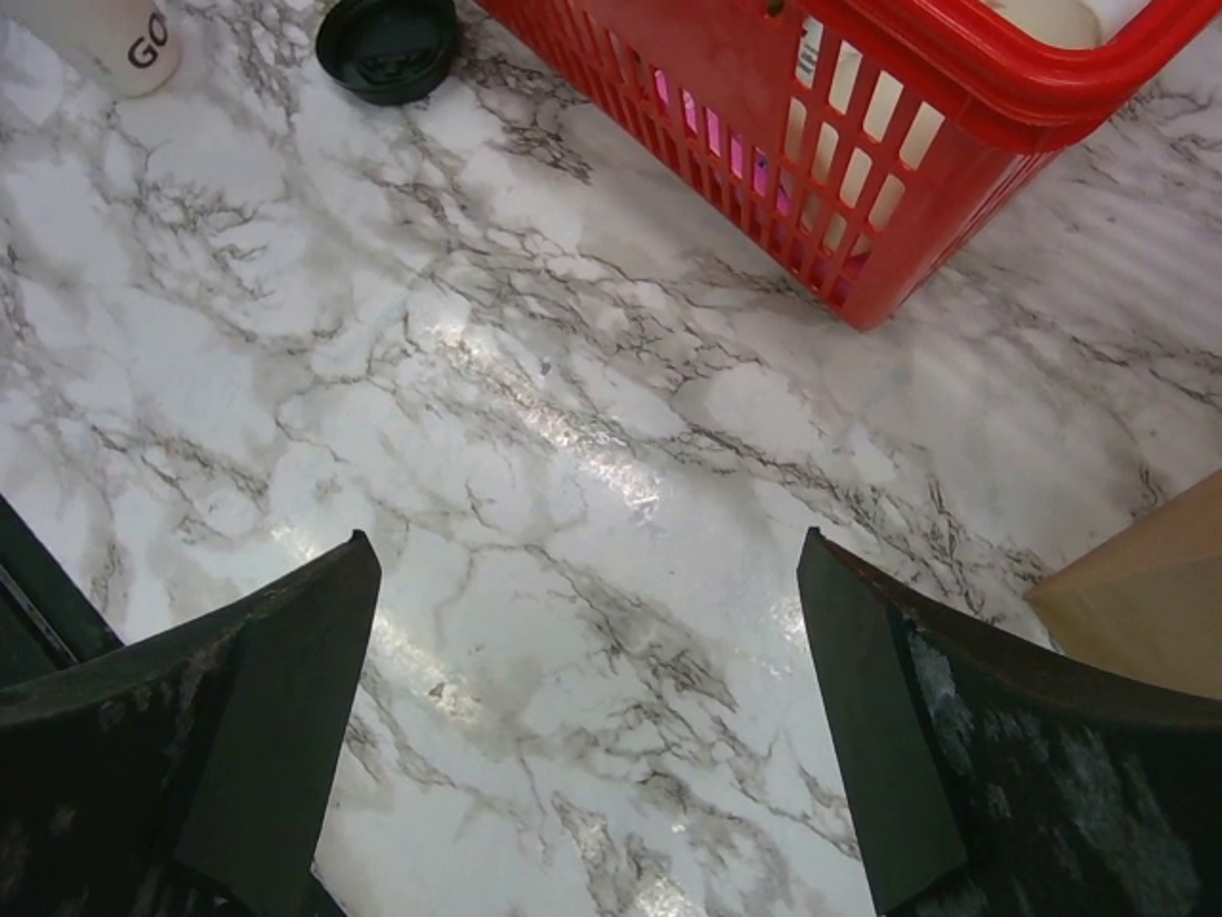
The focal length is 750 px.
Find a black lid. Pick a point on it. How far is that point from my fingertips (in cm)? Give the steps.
Where the fingertips would meet: pixel (585, 561), depth: about 14.9 cm
Black lid: pixel (388, 48), depth: about 48.1 cm
Ahead = object depth - fingertip depth = 48.1 - 14.9 = 33.2 cm
Right of the fingertips: about -14.2 cm
Down from the fingertips: about -28.8 cm
Straight-line distance = sqrt(ahead^2 + right^2 + down^2) = sqrt(33.2^2 + (-14.2)^2 + (-28.8)^2) = 46.2 cm
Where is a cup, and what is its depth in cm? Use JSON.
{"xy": [121, 42], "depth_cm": 46.2}
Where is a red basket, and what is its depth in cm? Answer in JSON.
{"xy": [711, 81], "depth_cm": 30.5}
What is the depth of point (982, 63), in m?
0.172
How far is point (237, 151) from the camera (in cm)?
48.4
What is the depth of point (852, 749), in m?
0.120
